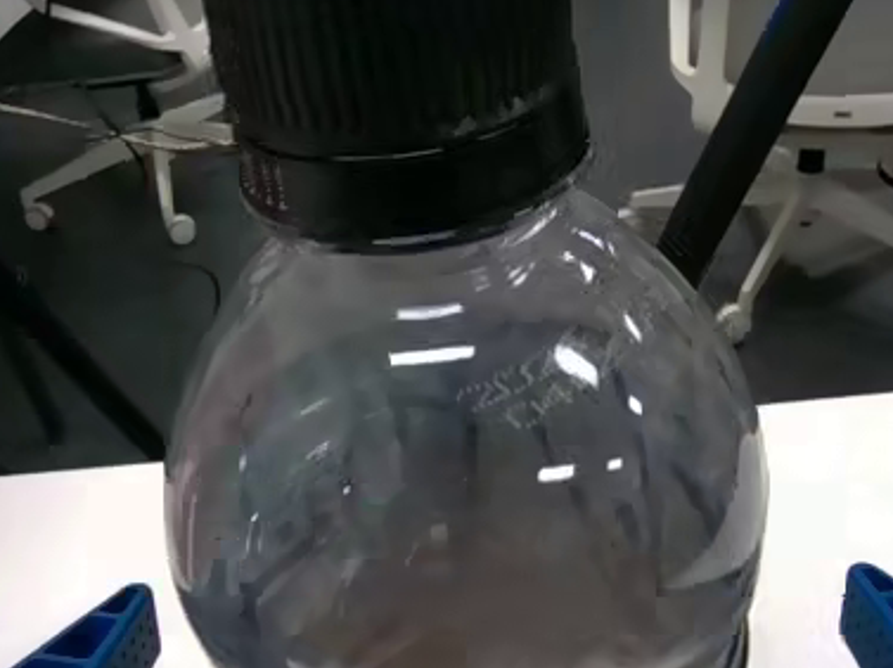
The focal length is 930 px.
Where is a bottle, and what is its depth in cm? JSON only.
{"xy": [470, 522], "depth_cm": 7.9}
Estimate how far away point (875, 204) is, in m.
1.885
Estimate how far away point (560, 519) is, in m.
0.081
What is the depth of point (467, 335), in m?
0.079
